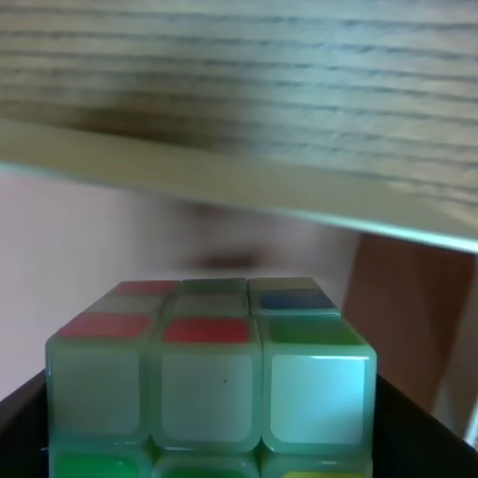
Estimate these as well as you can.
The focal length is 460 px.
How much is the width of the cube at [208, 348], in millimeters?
I'd say 18 mm.
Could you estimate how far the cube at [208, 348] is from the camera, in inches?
The depth is 3.0 in.
